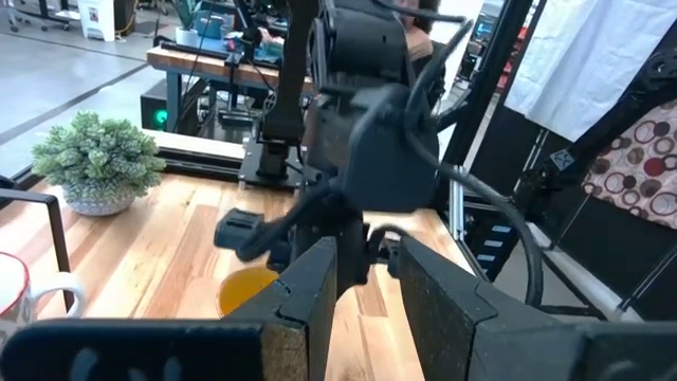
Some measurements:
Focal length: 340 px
Does dragging the white handle at [61, 280] rightward take it away from the middle of the image? Return JSON.
Answer:
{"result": "no"}
To place a cup beside the white handle at [61, 280] on the side away from the yellow mug at [250, 279], should it go left or right of the white handle at [61, 280] in the image? Return JSON.
Answer:
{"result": "left"}
